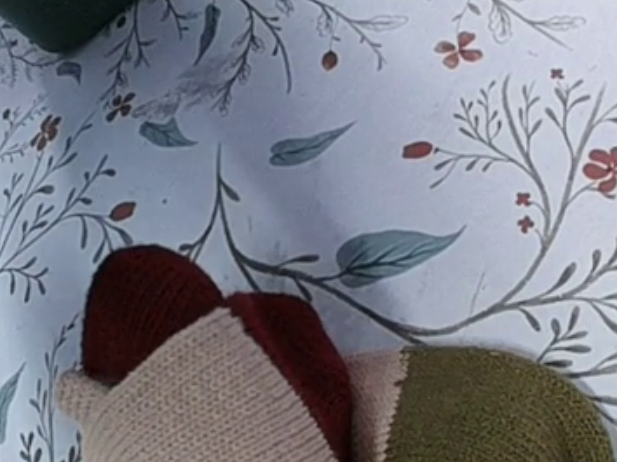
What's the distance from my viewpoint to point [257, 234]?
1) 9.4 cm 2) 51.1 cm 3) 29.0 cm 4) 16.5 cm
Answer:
4
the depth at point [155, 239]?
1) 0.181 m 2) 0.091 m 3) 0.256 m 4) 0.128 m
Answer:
1
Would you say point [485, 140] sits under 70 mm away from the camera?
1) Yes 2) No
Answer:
2
